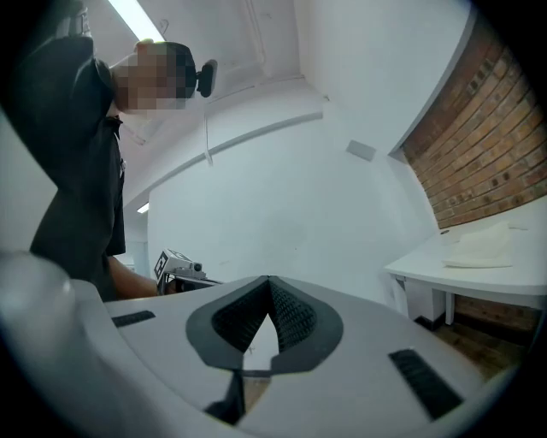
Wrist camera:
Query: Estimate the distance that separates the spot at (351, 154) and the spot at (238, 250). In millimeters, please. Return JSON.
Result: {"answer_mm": 1247}
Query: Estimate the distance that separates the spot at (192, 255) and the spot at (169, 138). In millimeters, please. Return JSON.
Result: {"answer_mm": 1873}
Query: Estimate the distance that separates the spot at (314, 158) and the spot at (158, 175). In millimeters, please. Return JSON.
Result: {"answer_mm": 1933}
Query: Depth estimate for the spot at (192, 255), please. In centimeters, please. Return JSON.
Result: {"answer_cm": 104.2}
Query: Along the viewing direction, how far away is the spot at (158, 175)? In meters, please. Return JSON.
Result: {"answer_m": 1.370}
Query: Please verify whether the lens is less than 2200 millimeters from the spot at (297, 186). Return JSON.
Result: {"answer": true}
